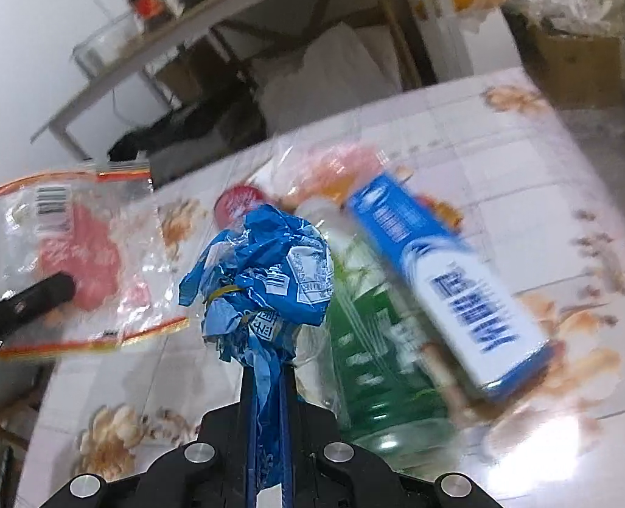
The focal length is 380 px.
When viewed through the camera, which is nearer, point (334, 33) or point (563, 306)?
point (563, 306)

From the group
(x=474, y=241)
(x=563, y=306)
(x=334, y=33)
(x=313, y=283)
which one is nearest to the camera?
(x=313, y=283)

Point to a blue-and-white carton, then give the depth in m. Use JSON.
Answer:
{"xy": [446, 291], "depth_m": 0.221}

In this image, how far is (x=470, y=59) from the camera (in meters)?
0.644

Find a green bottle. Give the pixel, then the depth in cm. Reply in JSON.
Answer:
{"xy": [373, 376], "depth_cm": 17.0}

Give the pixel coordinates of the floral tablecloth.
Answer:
(568, 497)

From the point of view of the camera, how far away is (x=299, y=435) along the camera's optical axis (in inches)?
3.30

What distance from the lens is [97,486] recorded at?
0.055 meters

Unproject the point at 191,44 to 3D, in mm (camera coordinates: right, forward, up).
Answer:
(-545, 1526, 1020)

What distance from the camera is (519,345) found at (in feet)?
0.578

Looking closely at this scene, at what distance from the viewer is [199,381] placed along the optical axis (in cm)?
29.9

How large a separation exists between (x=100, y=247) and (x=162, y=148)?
983 mm

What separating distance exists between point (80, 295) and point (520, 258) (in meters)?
0.306

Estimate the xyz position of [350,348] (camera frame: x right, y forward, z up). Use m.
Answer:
(0.020, 0.186, -0.048)

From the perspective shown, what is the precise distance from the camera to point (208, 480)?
6.6 cm

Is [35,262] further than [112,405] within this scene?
No

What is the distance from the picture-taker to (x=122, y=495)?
5.9cm

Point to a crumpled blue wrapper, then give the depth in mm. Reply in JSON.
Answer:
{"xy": [263, 278], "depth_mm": 112}

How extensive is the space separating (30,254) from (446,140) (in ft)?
1.315

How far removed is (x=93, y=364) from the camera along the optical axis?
1.239 ft

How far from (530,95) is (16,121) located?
185.8cm
